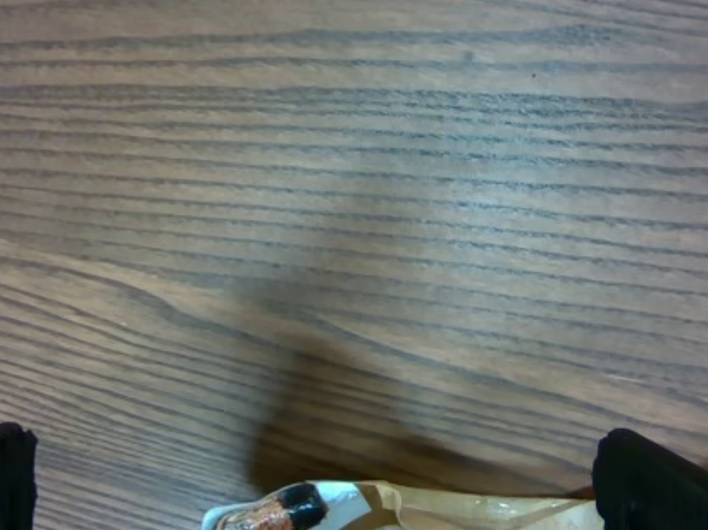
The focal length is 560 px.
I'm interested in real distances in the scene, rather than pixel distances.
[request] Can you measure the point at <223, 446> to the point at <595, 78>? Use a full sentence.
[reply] Measured in 3D, the distance from the point at <223, 446> to the point at <595, 78> is 7.4 inches.
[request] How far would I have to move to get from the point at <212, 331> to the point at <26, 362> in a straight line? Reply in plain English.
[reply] Straight-line distance, the point at <212, 331> to the point at <26, 362>: 3.0 inches.
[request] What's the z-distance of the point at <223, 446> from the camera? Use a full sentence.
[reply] The camera is separated from the point at <223, 446> by 8.1 inches.
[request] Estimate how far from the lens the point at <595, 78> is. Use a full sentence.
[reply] Looking through the camera, the point at <595, 78> is about 7.7 inches away.
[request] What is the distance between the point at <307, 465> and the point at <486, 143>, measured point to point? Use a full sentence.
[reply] A straight line from the point at <307, 465> to the point at <486, 143> would be 5.2 inches long.
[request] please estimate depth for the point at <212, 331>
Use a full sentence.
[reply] The picture puts the point at <212, 331> at a depth of 8.1 inches.
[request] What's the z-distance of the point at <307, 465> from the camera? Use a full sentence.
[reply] The estimated depth of the point at <307, 465> from the camera is 8.1 inches.
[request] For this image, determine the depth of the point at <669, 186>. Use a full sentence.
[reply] In camera coordinates, the point at <669, 186> has a depth of 7.7 inches.
